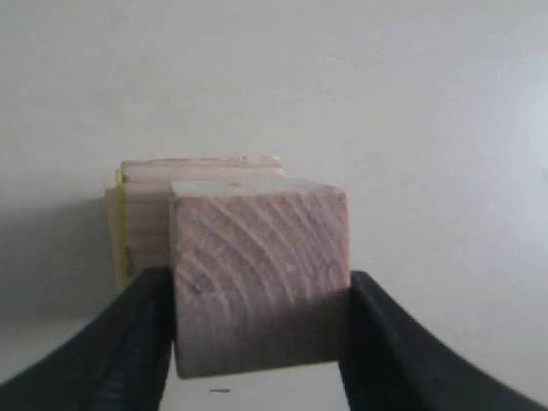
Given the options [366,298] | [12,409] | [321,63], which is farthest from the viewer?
[321,63]

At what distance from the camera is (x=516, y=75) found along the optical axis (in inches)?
16.29

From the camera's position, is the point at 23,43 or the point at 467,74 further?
the point at 467,74

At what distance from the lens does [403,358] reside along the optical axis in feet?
0.269

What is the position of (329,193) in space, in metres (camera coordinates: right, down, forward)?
(0.012, -0.003, 0.108)

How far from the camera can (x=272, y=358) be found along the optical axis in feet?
0.351

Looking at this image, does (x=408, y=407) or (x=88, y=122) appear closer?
(x=408, y=407)

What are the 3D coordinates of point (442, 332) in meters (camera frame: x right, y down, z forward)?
(0.125, 0.094, 0.377)

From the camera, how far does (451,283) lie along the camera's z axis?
38.3 centimetres

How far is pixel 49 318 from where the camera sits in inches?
11.92

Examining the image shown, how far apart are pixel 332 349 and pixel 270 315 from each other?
0.016 meters

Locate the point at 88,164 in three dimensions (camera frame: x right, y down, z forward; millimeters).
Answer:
(-122, -27, 314)

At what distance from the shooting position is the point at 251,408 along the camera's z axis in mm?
334

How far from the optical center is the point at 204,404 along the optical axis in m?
0.326

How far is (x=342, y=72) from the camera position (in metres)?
0.370

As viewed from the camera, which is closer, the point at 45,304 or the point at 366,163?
the point at 45,304

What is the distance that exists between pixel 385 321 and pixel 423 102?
0.327 metres

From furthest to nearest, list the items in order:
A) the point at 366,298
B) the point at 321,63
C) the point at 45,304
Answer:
1. the point at 321,63
2. the point at 45,304
3. the point at 366,298

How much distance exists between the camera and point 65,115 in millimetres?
312

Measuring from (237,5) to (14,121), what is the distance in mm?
174

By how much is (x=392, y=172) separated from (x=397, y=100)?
58 mm

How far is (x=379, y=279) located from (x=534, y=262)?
136mm

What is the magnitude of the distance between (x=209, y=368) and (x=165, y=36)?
0.283 m
